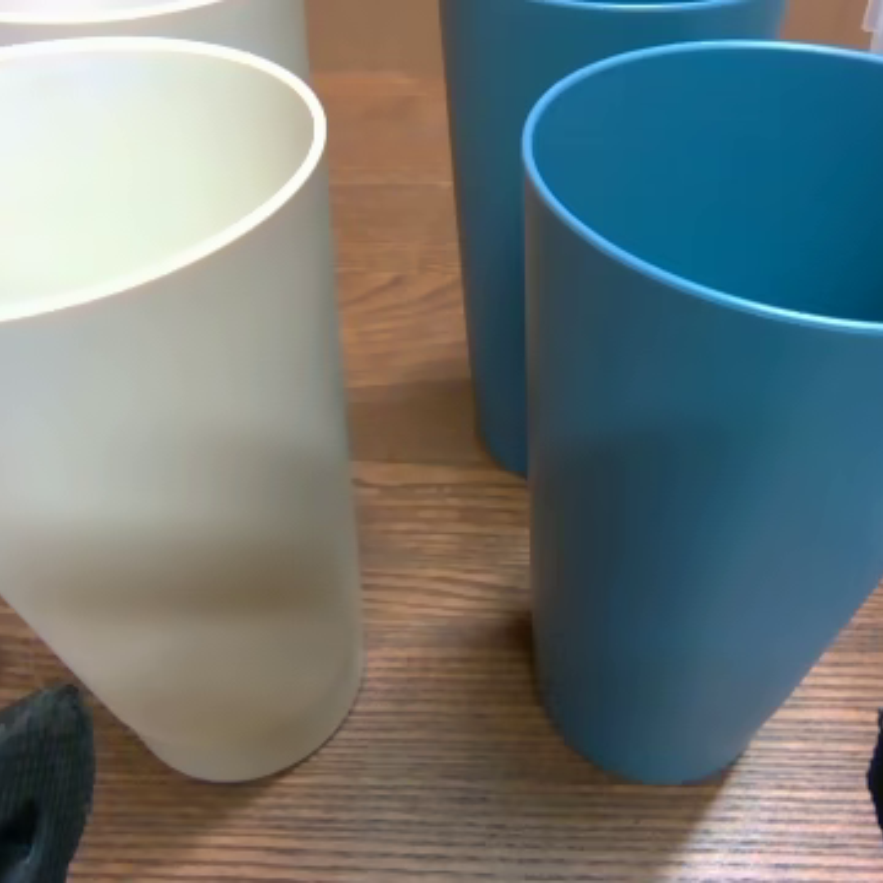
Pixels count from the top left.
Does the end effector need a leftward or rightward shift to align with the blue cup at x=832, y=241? right
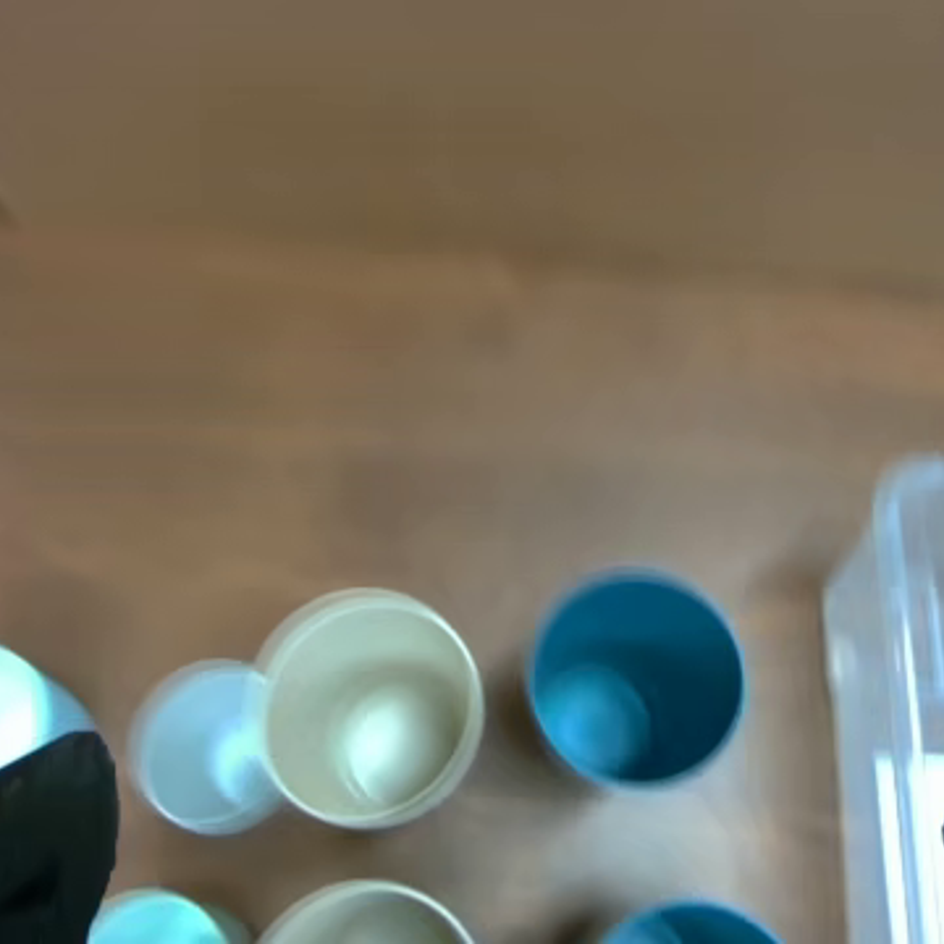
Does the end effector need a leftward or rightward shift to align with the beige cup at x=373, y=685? left
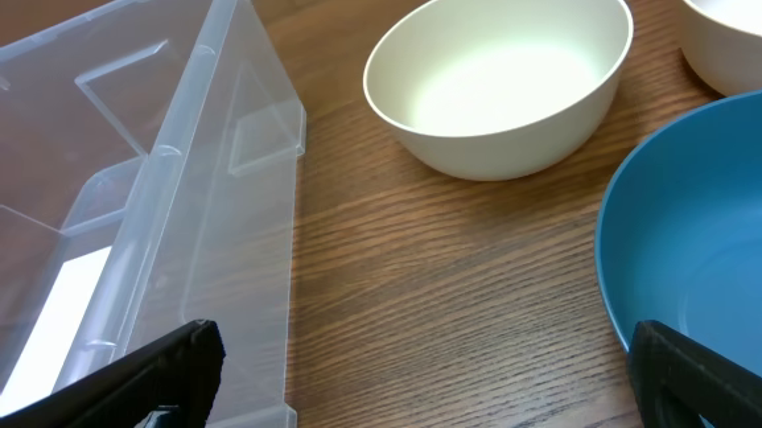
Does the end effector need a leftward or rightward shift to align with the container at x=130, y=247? left
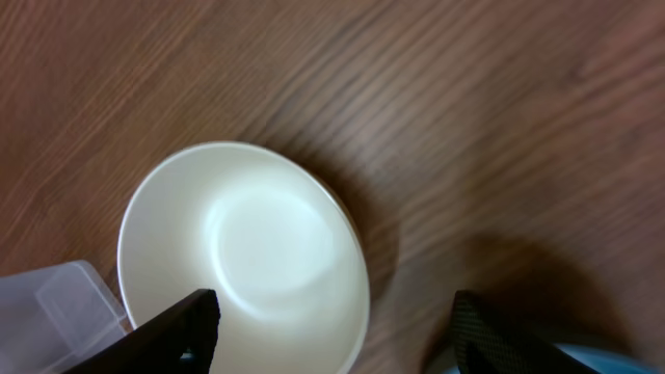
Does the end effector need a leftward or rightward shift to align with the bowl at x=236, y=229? left
